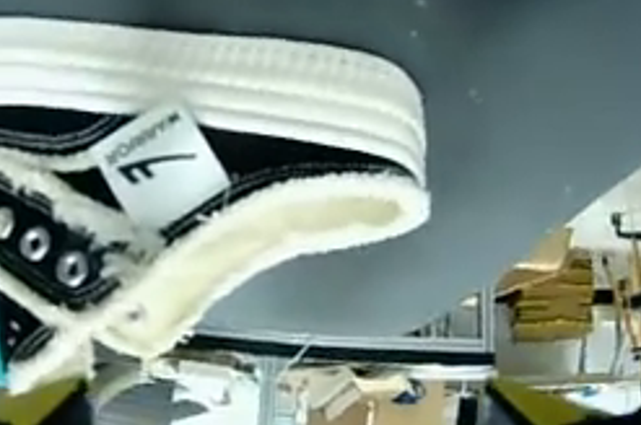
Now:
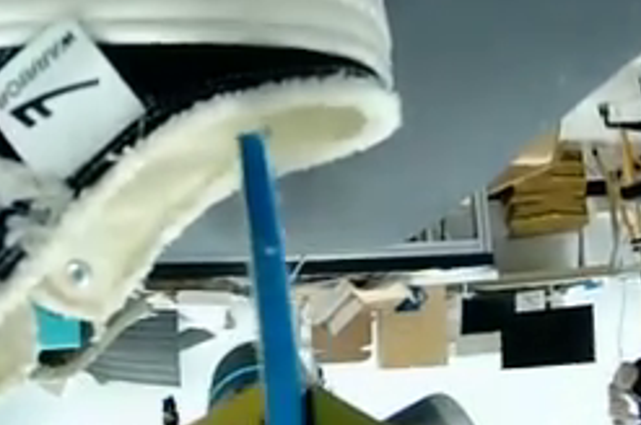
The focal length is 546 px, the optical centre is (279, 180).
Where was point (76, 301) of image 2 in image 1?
[128, 339]
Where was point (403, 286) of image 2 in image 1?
[403, 378]
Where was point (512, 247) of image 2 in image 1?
[514, 350]
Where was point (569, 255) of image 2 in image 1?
[570, 361]
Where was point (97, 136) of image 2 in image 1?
[189, 199]
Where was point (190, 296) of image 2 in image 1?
[192, 367]
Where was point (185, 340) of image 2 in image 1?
[178, 411]
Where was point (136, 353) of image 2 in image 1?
[128, 417]
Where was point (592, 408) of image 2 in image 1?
out of view
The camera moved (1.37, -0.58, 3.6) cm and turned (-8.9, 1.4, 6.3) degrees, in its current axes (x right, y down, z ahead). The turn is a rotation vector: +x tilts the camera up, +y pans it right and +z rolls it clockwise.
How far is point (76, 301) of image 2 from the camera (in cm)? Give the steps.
Same point in image 1: (128, 339)
Lens distortion: too large to triangulate
Estimated depth ≈ 19.9 cm
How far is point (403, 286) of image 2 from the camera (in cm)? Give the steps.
Same point in image 1: (403, 378)
Lens distortion: too large to triangulate
Estimated depth ≈ 157.5 cm
